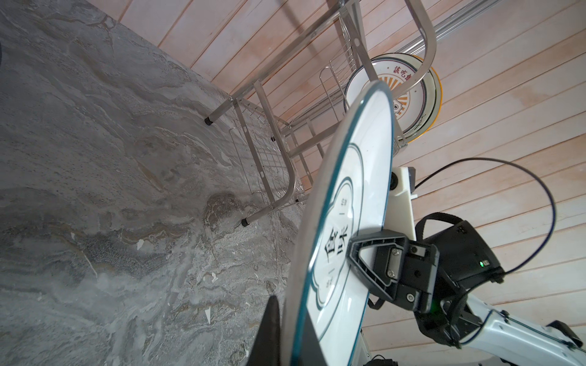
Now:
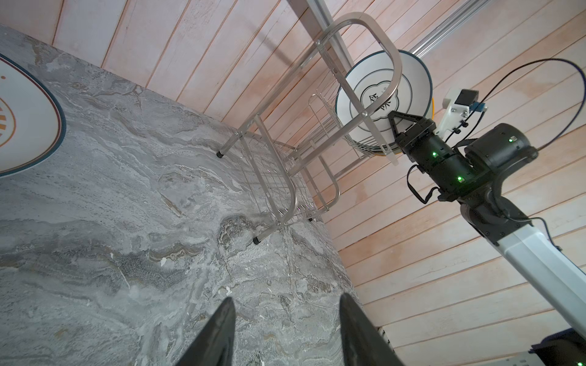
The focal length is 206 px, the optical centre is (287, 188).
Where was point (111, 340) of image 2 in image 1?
[72, 342]
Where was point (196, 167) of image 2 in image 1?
[180, 133]
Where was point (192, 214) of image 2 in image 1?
[175, 188]
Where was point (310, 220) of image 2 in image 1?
[297, 202]
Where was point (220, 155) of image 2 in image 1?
[208, 121]
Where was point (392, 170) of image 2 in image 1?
hidden
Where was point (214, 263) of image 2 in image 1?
[199, 247]
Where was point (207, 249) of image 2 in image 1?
[192, 230]
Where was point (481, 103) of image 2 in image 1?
moved
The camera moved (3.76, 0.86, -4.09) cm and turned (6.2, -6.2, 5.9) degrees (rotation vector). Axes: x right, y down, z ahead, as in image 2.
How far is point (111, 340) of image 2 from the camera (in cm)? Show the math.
Same point in image 1: (72, 342)
Lens distortion: small, but non-square pixels can throw off triangulation
Estimated depth ~ 22.4 cm
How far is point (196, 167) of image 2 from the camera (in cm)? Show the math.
Same point in image 1: (180, 133)
Lens distortion: small
Without the rotation = (180, 133) rotated by (-6.2, 6.2, -5.9) degrees = (205, 168)
Shift in x = 205 - 196 = 9 px, too small to triangulate
Estimated depth ~ 44.9 cm
